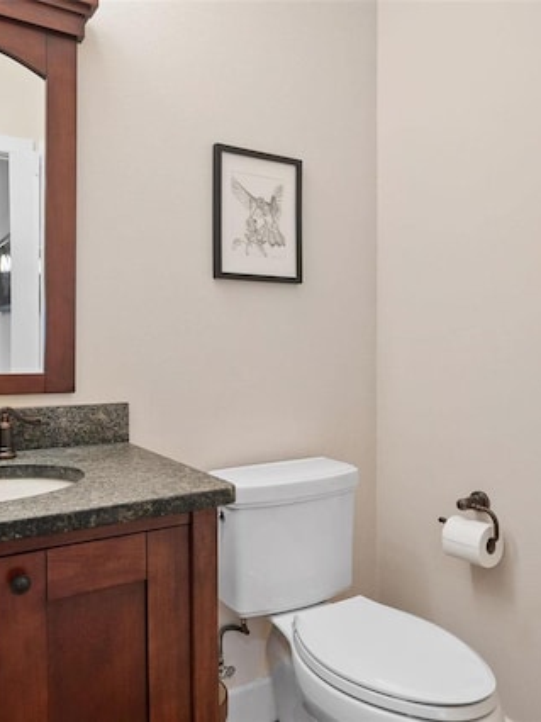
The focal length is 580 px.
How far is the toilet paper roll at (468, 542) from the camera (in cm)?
163.1
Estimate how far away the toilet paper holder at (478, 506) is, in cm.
169.0
